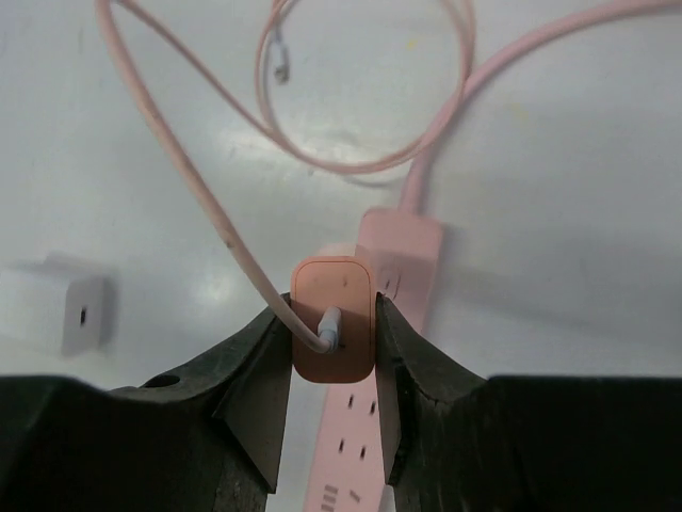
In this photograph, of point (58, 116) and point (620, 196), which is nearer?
point (620, 196)

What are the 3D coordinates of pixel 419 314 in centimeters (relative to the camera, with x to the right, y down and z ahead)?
(3.7, 3.1, 21.9)

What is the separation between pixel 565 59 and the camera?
217 millimetres

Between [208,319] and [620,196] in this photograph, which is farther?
[208,319]

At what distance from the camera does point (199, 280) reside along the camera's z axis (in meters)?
0.28

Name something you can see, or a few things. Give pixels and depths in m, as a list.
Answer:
- pink plug (333,286): 0.132 m
- white adapter (63,315): 0.270 m

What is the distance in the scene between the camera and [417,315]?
220mm

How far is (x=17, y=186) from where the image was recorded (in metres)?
0.30

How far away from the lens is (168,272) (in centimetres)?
28.3

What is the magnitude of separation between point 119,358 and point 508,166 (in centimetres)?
29.0

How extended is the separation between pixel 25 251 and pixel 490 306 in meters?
0.33

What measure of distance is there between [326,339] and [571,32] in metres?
0.21

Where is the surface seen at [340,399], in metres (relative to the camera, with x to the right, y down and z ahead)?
(-0.005, 0.081, 0.234)

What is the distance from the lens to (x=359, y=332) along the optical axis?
0.433 ft

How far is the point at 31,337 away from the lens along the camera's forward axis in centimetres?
27.8

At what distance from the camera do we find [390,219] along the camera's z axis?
0.22 m

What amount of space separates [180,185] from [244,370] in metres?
0.22

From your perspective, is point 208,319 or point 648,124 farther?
point 208,319
